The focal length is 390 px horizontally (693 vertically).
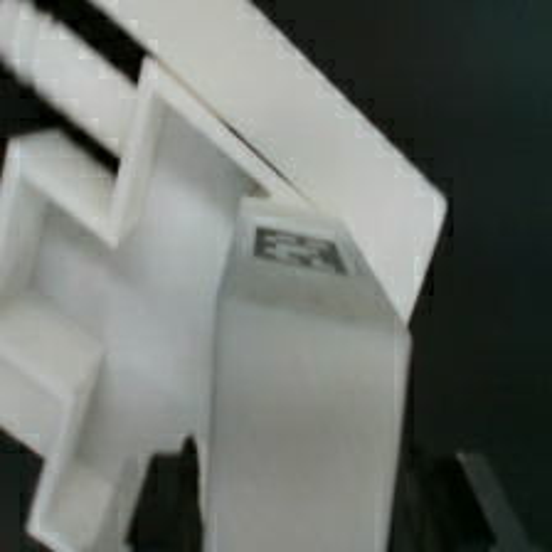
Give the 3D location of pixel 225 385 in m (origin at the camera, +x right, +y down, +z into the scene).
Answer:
(-0.008, 0.010, 0.060)

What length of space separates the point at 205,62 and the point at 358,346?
0.244 feet

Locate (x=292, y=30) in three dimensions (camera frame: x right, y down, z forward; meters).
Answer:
(0.004, -0.048, 0.139)

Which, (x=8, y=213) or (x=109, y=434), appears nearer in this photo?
(x=8, y=213)

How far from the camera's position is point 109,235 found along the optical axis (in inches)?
4.74

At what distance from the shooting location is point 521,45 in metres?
0.144

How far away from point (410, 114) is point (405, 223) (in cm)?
3.6

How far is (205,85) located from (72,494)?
10.3 centimetres

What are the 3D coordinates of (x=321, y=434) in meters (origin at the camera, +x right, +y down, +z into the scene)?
(0.007, 0.015, 0.062)

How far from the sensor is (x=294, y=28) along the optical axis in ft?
0.457

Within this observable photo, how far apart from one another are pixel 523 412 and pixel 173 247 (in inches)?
5.92

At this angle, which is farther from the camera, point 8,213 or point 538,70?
point 538,70

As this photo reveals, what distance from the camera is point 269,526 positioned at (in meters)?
0.064

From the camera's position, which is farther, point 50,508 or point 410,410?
point 410,410

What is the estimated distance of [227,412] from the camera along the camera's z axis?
6.1cm

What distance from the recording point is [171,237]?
146 millimetres

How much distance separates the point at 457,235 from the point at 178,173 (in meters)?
0.108

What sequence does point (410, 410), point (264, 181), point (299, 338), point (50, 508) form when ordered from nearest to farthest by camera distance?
point (299, 338), point (264, 181), point (50, 508), point (410, 410)

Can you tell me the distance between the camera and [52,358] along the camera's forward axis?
5.14 inches

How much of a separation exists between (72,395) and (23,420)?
0.022 m

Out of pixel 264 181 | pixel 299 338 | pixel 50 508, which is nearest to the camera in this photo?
pixel 299 338

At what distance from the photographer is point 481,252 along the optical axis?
15.5 cm

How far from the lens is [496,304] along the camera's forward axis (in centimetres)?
15.8
